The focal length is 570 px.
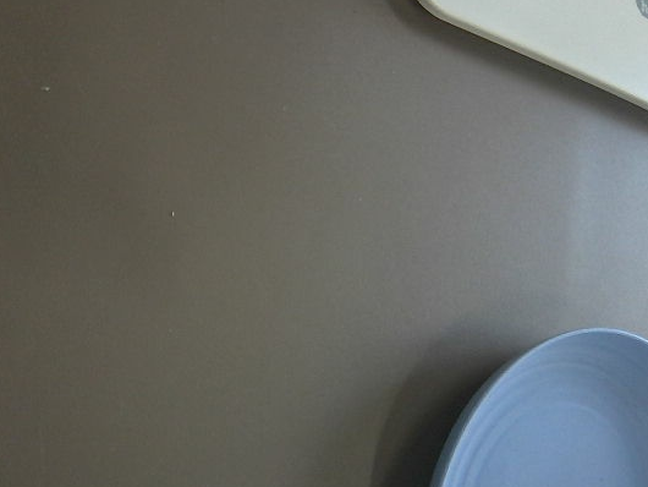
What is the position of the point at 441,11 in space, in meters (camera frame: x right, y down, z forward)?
(0.065, -0.129, 0.319)

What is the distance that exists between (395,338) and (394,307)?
1.6 cm

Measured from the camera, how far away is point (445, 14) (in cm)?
32.0

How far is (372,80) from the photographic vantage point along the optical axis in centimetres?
30.5

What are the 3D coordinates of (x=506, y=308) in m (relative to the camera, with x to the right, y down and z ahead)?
(0.105, 0.038, 0.332)

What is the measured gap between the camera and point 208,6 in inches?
10.65

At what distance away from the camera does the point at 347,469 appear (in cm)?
28.3

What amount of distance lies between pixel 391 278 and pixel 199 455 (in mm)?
129

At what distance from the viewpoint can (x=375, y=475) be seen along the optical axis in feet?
0.948

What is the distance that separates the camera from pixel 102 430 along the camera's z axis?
237mm

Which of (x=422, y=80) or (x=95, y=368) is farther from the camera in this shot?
(x=422, y=80)

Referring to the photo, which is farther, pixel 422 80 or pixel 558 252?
pixel 558 252

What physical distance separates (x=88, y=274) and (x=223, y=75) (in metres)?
0.112

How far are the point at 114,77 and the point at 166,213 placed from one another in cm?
6.4

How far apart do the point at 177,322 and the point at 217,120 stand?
0.315 feet

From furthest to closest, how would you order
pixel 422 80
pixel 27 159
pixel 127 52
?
pixel 422 80 > pixel 127 52 > pixel 27 159

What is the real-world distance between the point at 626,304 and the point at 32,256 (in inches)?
13.69

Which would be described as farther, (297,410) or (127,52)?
(297,410)

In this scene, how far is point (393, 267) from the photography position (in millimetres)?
302

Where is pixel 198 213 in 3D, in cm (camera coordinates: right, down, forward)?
(-5.8, -1.4, 26.1)

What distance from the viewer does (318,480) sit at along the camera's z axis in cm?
27.6

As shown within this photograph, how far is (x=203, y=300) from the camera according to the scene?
0.850 ft

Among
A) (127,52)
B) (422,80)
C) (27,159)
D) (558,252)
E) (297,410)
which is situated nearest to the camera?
(27,159)
